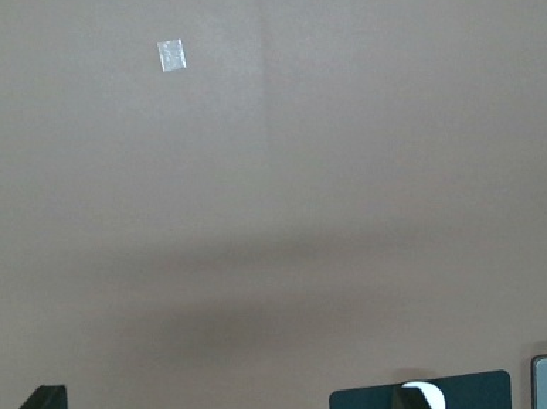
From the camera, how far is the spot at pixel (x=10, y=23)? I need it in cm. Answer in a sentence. The camera sees the spot at pixel (x=10, y=23) at a depth of 54.0 centimetres.
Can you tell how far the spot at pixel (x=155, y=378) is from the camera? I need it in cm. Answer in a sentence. In camera coordinates, the spot at pixel (x=155, y=378) has a depth of 60.2 centimetres.
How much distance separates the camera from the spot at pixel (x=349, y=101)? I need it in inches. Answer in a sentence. In this image, the depth of the spot at pixel (x=349, y=101) is roughly 22.5 inches.
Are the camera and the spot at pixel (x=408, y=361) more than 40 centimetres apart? yep
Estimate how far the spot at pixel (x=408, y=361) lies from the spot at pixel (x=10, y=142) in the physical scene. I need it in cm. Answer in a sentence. The vector from the spot at pixel (x=10, y=142) to the spot at pixel (x=408, y=361) has a length of 48.8 centimetres.
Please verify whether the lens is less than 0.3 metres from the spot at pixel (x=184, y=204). nope
